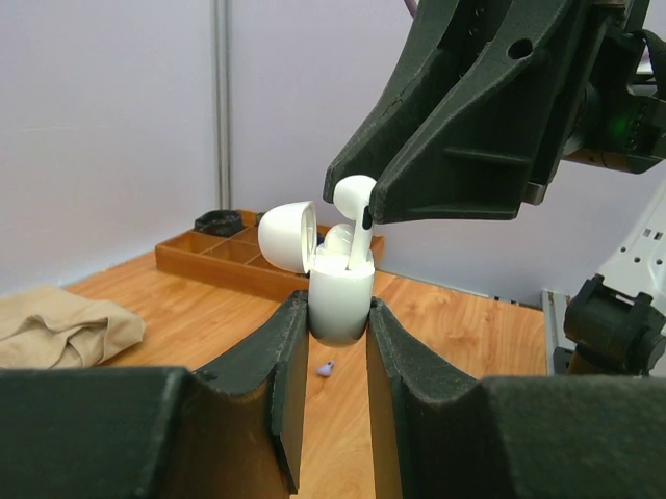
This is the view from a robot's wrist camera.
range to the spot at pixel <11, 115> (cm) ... 55
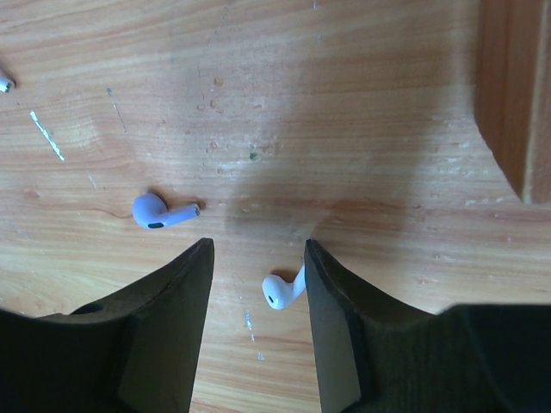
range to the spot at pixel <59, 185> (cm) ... 18
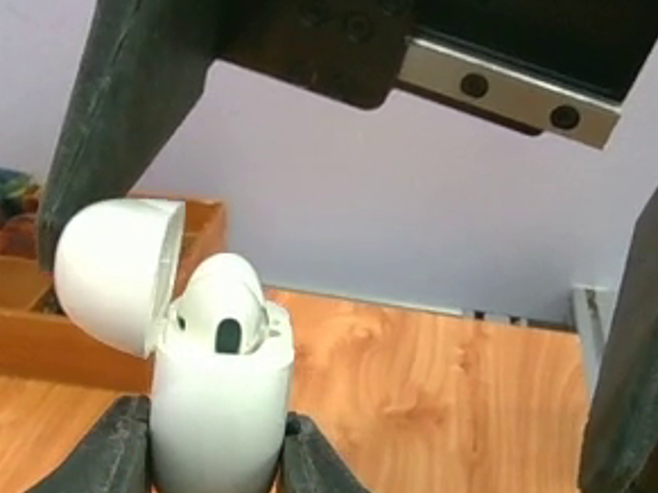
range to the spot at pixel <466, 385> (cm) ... 64
